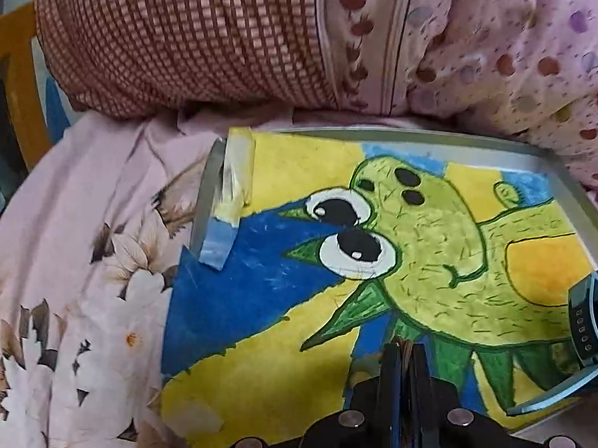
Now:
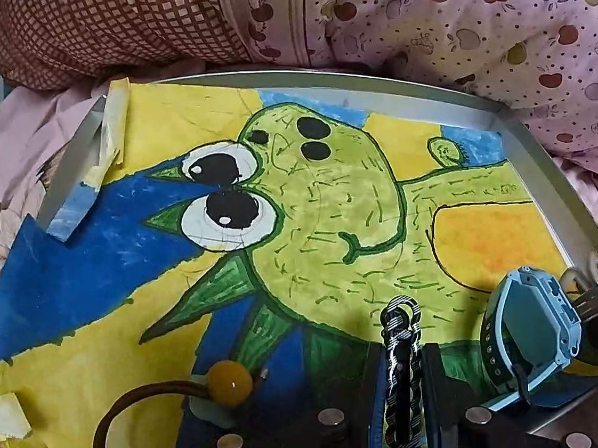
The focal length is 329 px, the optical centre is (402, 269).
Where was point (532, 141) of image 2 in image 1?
[573, 183]
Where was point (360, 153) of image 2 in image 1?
[446, 199]
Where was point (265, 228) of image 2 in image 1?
[389, 262]
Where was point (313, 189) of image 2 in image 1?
[418, 230]
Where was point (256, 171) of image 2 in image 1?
[371, 215]
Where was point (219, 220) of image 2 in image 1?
[351, 254]
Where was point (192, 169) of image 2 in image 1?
[316, 211]
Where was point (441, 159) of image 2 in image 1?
[505, 201]
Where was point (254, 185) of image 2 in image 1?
[372, 226]
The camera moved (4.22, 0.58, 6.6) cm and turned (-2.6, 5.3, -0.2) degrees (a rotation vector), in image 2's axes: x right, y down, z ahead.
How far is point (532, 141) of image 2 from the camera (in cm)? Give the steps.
In image 1: (573, 183)
Lens distortion: too large to triangulate
Estimated depth ~ 26.1 cm
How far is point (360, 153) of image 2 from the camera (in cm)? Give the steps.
In image 1: (446, 199)
Lens distortion: too large to triangulate
Estimated depth ~ 21.6 cm
